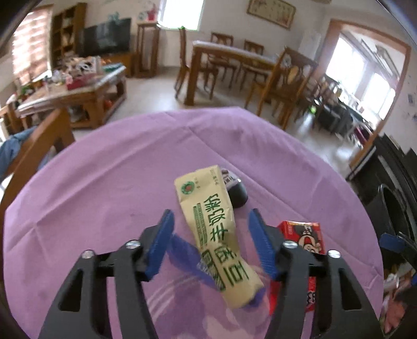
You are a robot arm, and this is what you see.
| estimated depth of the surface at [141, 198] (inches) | 6 |
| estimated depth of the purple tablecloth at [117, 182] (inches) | 6 |
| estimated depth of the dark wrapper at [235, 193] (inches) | 6 |
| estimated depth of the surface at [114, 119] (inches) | 54 |
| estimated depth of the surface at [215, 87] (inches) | 91 |
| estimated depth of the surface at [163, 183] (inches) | 7 |
